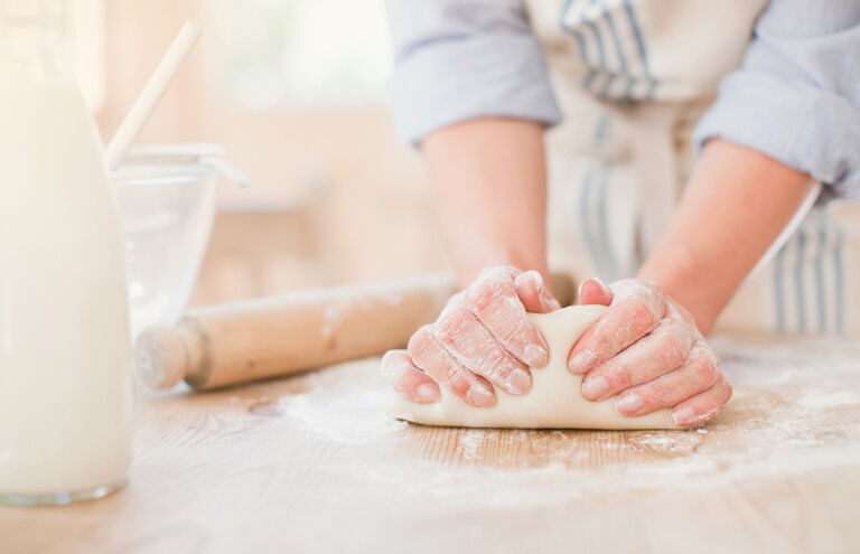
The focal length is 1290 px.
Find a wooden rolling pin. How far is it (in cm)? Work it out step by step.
Position in the image: (292, 331)
Edge pixels: (138, 362), (568, 278)
Apparent size = √((568 − 138)² + (362 − 278)²) = 438 px
Physical size ≈ 36.1 cm
Depth = focal length × physical size / apparent size = 1290 × 36.1 / 438 = 106.3 cm
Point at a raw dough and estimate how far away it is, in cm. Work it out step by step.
Position in the image: (542, 395)
Edge pixels: (392, 415), (667, 411)
Apparent size = √((667 − 392)² + (415 − 411)²) = 275 px
Physical size ≈ 18.6 cm
Depth = focal length × physical size / apparent size = 1290 × 18.6 / 275 = 87.3 cm
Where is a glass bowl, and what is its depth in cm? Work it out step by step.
Position in the image: (167, 224)
Edge pixels: (136, 336), (180, 146)
Apparent size = √((180 − 136)² + (336 − 146)²) = 195 px
Physical size ≈ 15.2 cm
Depth = focal length × physical size / apparent size = 1290 × 15.2 / 195 = 100.6 cm
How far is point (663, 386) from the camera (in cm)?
85.8
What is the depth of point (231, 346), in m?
1.015
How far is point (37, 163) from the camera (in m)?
0.700
